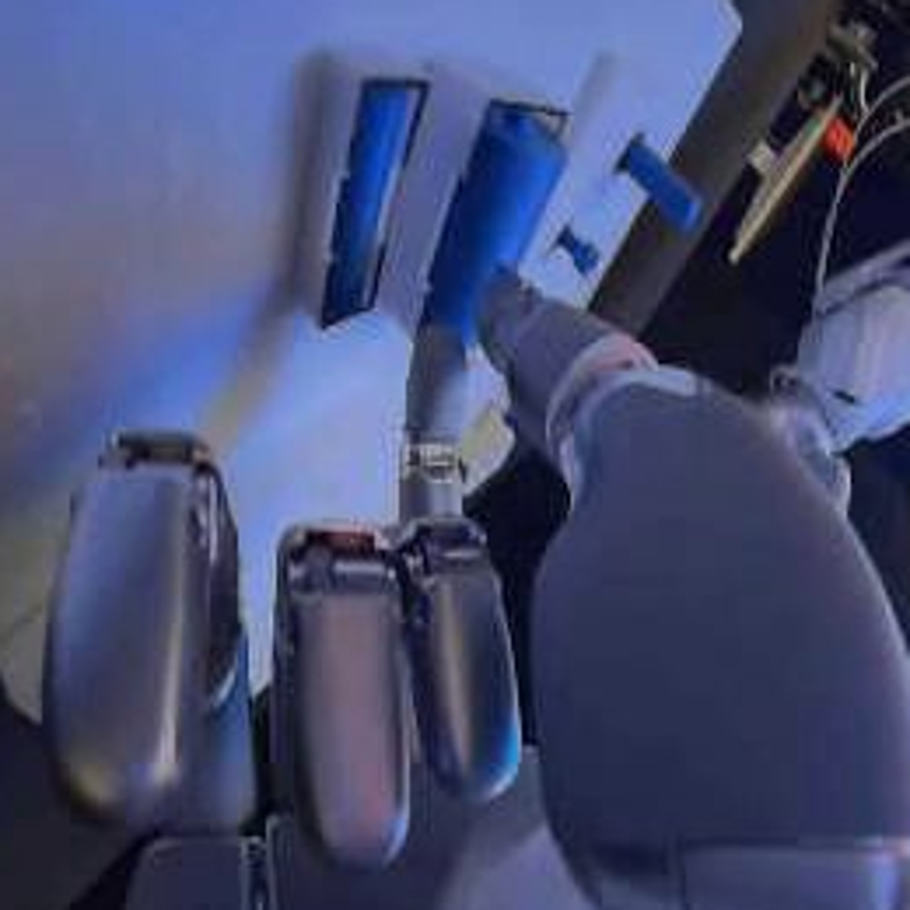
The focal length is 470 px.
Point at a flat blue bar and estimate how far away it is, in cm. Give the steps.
Location: (369, 201)
Edges: (336, 323), (397, 78)
Span in the image = sqrt((397 - 336)^2 + (323 - 78)^2) = 252 px
Real span: about 5.6 cm
Distance = focal length * real span / span in the image = 470 * 5.6 / 252 = 10.4 cm
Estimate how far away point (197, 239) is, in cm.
8.3
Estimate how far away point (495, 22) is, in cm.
10.6
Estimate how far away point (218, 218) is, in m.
0.08
